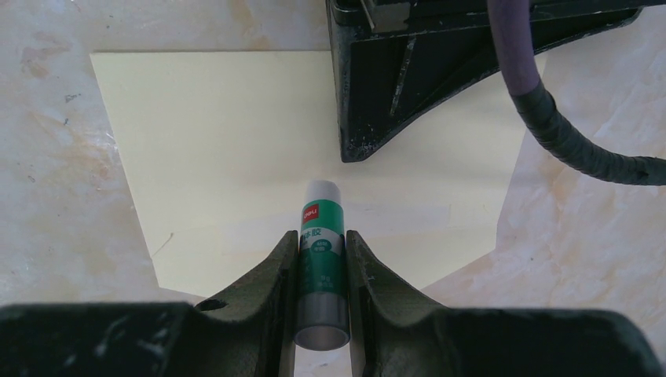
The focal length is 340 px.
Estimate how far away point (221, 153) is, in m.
0.172
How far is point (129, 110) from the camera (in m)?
0.154
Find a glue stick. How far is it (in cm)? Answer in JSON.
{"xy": [322, 312], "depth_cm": 11.0}
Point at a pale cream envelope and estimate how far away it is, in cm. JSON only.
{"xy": [223, 118], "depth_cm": 16.4}
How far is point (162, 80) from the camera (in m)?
0.151
